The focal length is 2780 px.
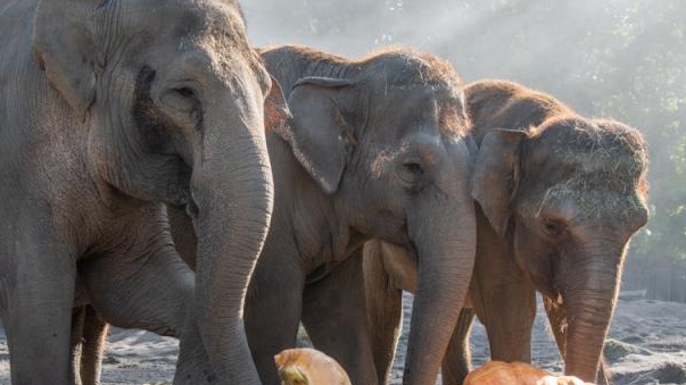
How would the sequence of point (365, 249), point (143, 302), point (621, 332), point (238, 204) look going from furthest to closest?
point (621, 332), point (365, 249), point (143, 302), point (238, 204)

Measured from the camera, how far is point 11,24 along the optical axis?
12.3 meters

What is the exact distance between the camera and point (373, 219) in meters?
14.3

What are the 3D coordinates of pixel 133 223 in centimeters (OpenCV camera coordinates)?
(-92, 14, 1229)

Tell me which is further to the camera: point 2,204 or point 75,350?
point 75,350

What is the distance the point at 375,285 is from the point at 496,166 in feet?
10.8

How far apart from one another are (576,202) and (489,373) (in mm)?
2695

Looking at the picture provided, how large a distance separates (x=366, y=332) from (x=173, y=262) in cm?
264

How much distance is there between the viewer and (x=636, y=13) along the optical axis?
209ft

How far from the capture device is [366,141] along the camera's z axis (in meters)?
14.5

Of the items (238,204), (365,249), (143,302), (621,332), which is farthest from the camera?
(621,332)

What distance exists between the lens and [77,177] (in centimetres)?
1137

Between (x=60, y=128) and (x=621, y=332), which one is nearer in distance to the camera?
(x=60, y=128)

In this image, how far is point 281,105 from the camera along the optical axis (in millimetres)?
12874

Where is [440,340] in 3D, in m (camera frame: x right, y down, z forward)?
(0.46, 0.69, 13.04)

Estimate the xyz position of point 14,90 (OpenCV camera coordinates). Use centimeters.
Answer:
(-137, -43, 1161)

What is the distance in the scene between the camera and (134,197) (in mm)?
11241

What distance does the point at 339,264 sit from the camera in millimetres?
15367

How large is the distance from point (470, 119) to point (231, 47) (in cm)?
515

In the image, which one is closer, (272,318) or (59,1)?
(59,1)

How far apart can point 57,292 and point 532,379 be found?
196 cm

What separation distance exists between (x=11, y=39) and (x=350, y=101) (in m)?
2.95

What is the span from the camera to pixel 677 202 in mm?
69097
